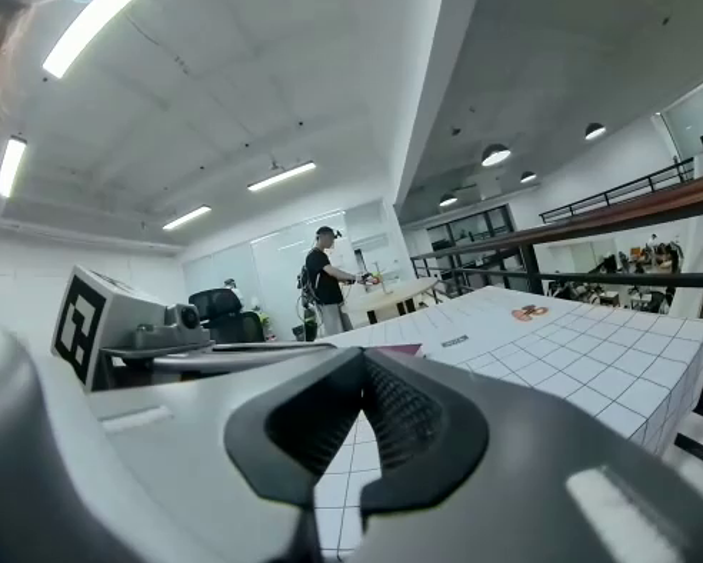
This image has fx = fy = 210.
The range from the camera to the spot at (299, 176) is 4.25 meters.
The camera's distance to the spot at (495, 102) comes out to 2.54 meters.
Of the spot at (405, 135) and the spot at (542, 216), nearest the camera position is the spot at (405, 135).
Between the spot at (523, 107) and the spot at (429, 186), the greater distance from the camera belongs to the spot at (429, 186).
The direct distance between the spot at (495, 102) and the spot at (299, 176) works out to 4.19 meters.
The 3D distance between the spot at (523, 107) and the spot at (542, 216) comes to 3.55 meters.
